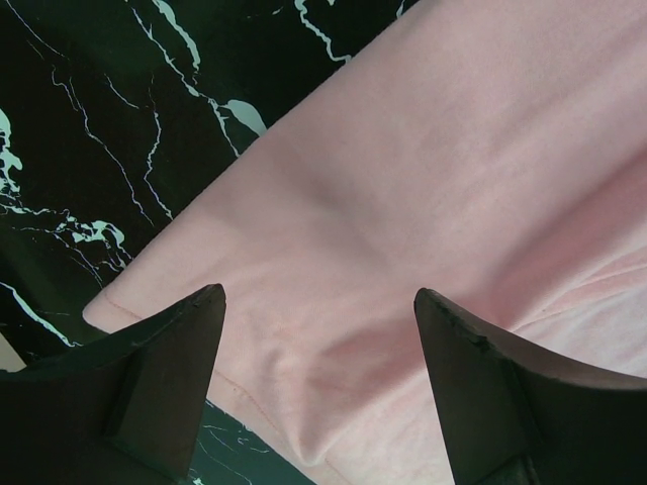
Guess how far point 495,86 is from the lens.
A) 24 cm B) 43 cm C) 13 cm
C
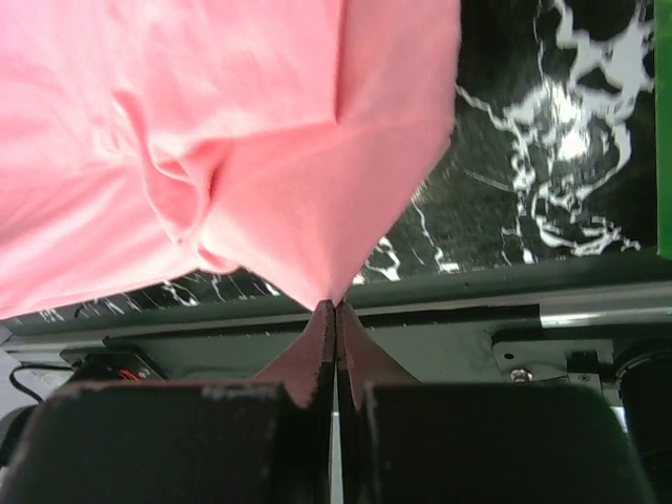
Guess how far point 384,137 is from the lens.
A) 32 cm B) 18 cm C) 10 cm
B
